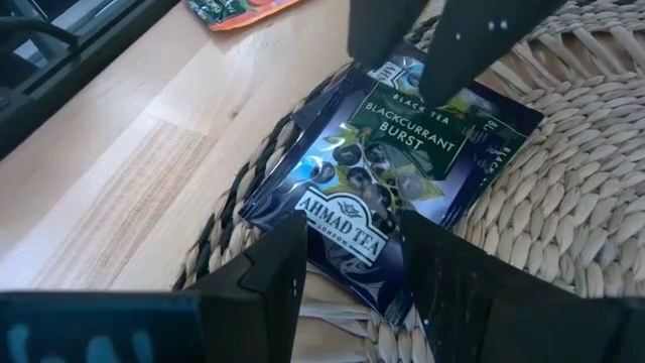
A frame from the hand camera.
Prompt: Estimate the distance between the camera and point column 573, row 40.
A: 157.1 cm B: 15.6 cm C: 72.8 cm D: 33.7 cm
Response: B

Prompt: What is the depth value of point column 26, row 131?
A: 6.7 cm B: 15.5 cm C: 10.2 cm D: 23.4 cm
Response: B

Prompt: i need the depth for point column 269, row 167
A: 3.3 cm B: 12.6 cm C: 6.5 cm
Response: B

Prompt: Please tell me the depth of point column 472, row 188 as seen from the camera.
A: 11.7 cm B: 19.7 cm
Response: A

